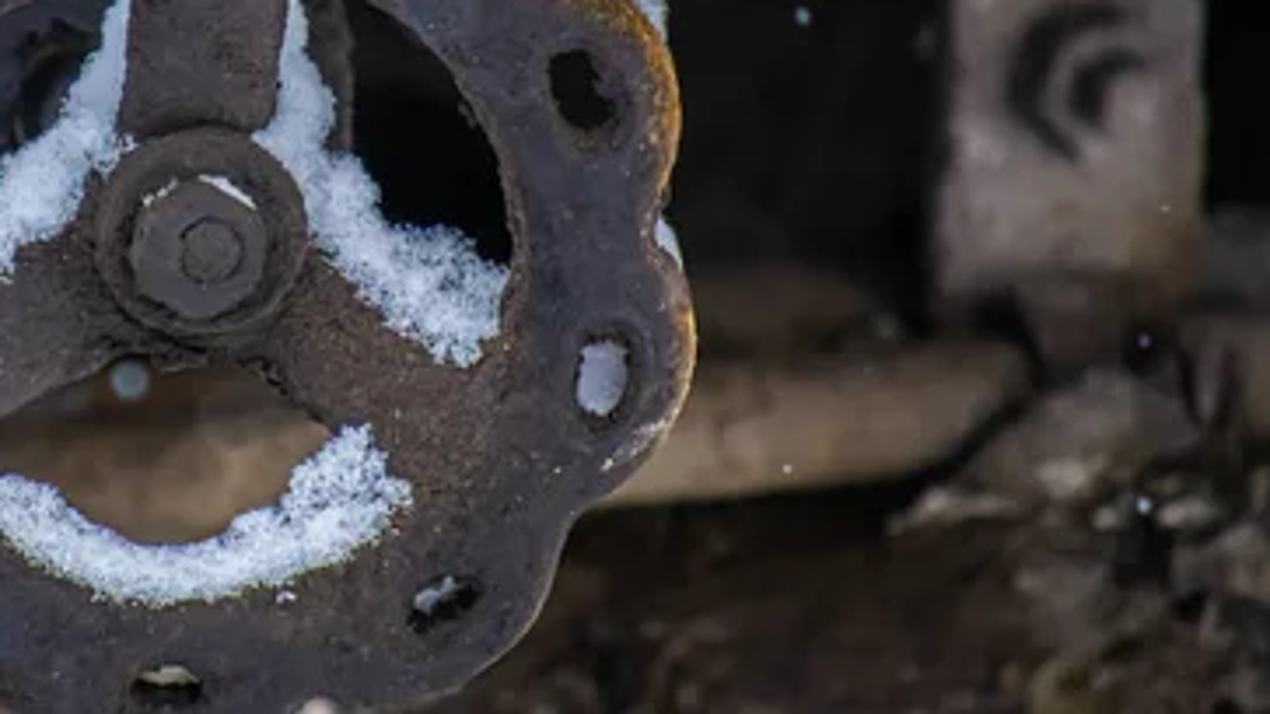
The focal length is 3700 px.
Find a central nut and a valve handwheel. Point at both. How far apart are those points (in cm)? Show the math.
Central nut: pixel (197, 250), depth ≈ 49.9 cm
Valve handwheel: pixel (190, 274), depth ≈ 50.0 cm
Difference in the image plane ≈ 0.3 cm
Depth difference = 50.0 - 49.9 = 0.1 cm
Total distance = √(difference in the image plane² + depth difference²) = √(0.3² + 0.1²) = 0.3 cm
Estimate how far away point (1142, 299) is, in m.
0.745
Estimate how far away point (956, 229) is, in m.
0.748
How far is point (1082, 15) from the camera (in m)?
0.731
